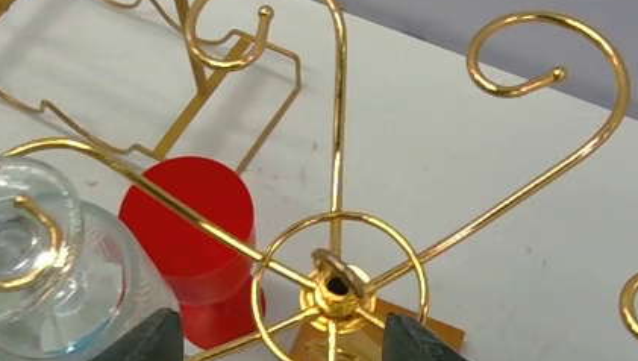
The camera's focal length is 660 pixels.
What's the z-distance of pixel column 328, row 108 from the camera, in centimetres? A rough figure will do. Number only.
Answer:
64
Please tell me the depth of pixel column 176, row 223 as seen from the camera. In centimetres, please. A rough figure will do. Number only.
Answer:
40
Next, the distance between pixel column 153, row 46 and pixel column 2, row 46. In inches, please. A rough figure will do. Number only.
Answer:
6
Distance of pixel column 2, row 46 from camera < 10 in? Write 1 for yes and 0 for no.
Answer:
0
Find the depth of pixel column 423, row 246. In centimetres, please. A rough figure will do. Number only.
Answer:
56
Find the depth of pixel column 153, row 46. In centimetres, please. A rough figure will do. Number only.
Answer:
67
